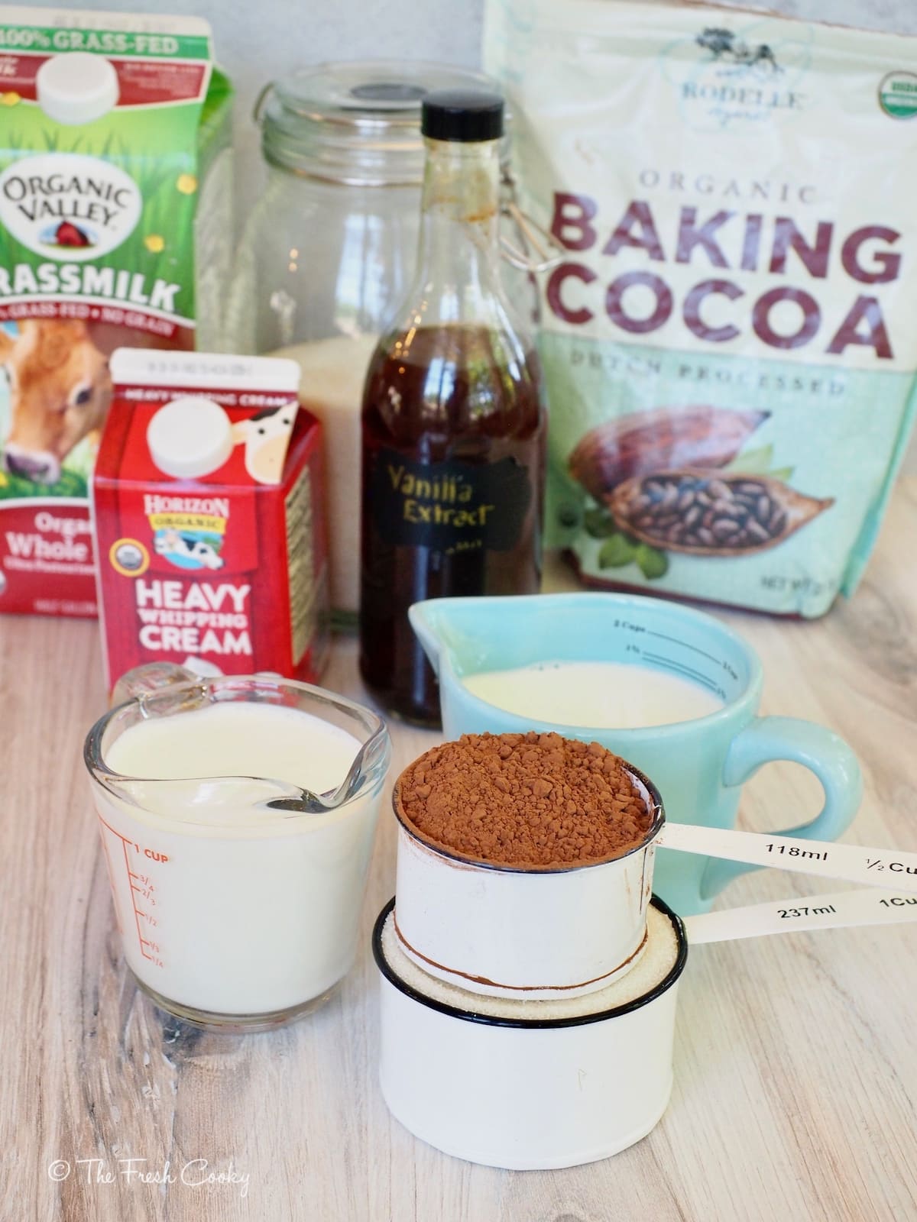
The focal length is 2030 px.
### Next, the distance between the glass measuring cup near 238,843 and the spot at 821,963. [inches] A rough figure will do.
8 inches

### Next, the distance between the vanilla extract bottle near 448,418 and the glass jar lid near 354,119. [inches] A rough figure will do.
5 inches

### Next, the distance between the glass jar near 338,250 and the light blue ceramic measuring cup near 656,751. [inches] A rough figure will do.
12 inches

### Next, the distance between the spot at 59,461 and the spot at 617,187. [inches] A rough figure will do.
10 inches

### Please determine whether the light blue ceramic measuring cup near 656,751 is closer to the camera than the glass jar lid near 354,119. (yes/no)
yes

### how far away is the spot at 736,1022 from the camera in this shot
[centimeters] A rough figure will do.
68 centimeters

